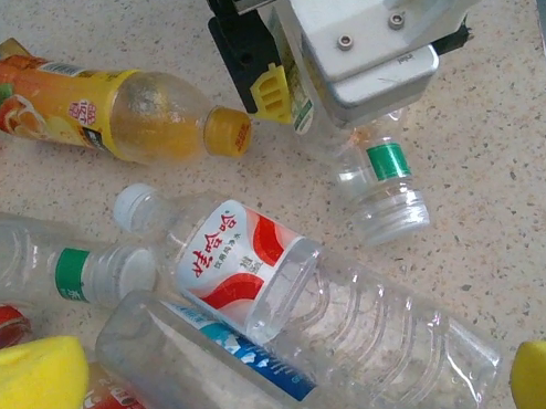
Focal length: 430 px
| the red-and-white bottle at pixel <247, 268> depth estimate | 211 mm |
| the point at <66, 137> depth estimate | 306 mm |
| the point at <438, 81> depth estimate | 279 mm |
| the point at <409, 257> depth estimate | 249 mm |
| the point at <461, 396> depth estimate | 176 mm |
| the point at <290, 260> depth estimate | 209 mm |
